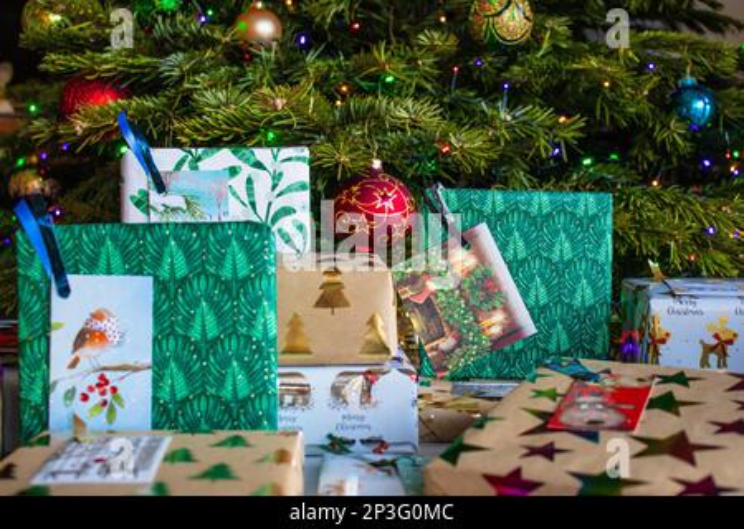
the blue ribbon at [43, 238] vs the small gift box at [224, 189] (larger):
the small gift box
the green gift wrap with tree pattern at [184, 318] distance from lens:
4ft
range to the red christmas bauble at [374, 207]:
5ft
camera-to-small gift box at [224, 189] distance:
4ft
